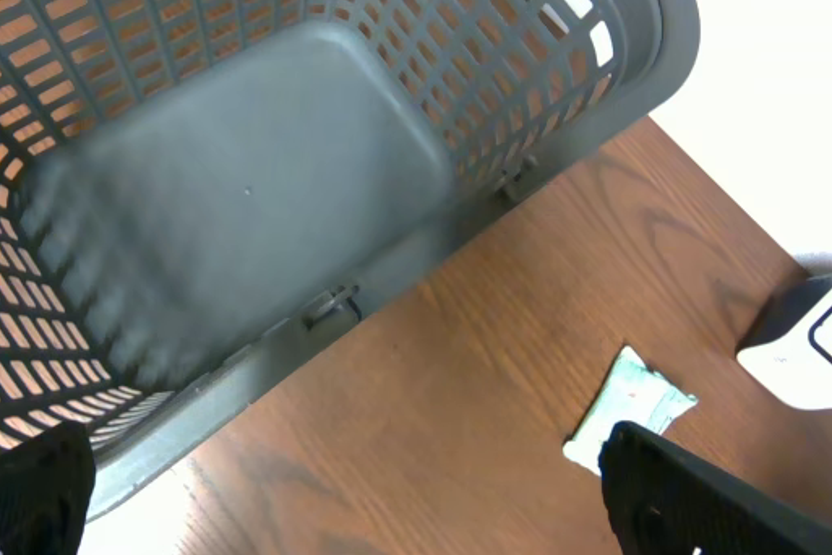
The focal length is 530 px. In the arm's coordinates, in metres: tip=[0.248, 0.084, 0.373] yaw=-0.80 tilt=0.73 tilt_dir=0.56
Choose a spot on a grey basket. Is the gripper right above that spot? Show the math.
Grey basket: pixel (99, 279)
Going straight down, the gripper lands at: (260, 412)
Gap right in the image: about -0.144 m
Gap up in the image: about 0.111 m
Image right, in the arm's axes = (cos(yaw), sin(yaw)) = (cos(-0.80), sin(-0.80)) = (0.697, -0.717)
Image up, in the arm's axes = (-sin(yaw), cos(yaw)) = (0.717, 0.697)
Move = gap right * image right + gap up * image up = -0.144 * (0.697, -0.717) + 0.111 * (0.717, 0.697) = (-0.021, 0.181) m
Target = tip + move = (0.248, 0.084) + (-0.021, 0.181) = (0.227, 0.265) m
Length of the move = sqrt((-0.021)^2 + 0.181^2) = 0.182 m
Lined up (within 0.02 m)? 0.182 >= 0.02, so no
